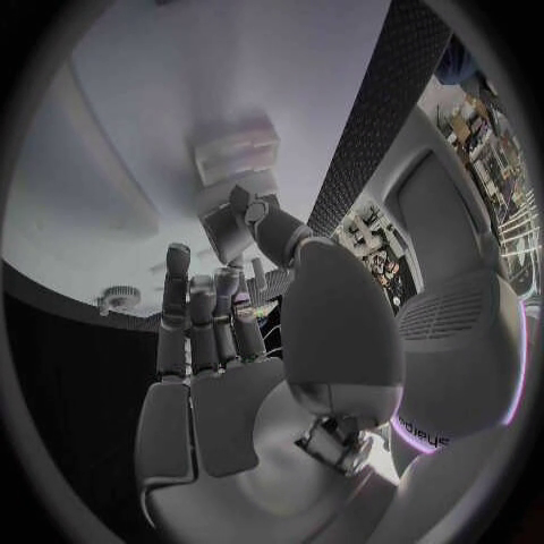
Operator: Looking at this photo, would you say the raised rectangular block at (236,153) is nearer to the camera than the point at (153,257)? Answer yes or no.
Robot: yes
